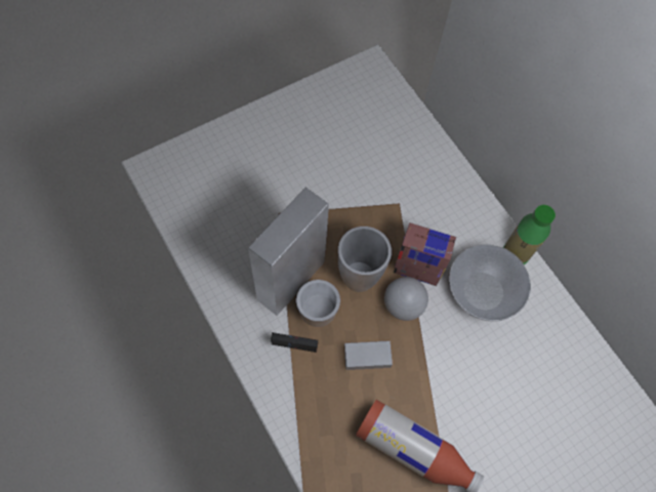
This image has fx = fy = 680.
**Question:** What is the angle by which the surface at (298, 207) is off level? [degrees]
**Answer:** 0

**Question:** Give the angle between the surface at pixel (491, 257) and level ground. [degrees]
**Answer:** 53

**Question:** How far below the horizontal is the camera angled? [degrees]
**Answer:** 66

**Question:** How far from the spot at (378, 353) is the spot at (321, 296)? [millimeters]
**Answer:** 129

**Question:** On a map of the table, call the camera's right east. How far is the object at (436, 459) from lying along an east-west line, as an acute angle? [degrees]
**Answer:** 31

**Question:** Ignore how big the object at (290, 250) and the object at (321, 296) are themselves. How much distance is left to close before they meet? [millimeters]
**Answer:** 10

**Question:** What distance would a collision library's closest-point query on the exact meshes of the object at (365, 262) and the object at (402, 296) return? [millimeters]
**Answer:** 17

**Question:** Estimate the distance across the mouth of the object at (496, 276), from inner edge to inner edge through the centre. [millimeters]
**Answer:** 122

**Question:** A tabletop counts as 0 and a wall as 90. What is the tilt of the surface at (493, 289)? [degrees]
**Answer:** 0

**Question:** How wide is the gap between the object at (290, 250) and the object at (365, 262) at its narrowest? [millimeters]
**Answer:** 23

